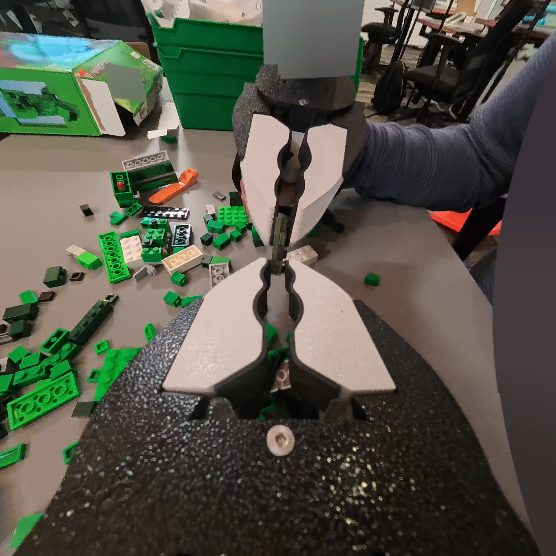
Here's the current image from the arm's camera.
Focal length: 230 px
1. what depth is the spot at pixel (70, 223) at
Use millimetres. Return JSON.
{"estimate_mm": 240}
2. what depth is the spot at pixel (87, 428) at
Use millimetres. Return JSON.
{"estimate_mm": 55}
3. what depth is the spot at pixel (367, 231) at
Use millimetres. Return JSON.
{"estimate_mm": 266}
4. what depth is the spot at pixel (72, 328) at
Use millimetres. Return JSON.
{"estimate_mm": 174}
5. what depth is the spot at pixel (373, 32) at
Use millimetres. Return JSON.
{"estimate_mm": 2971}
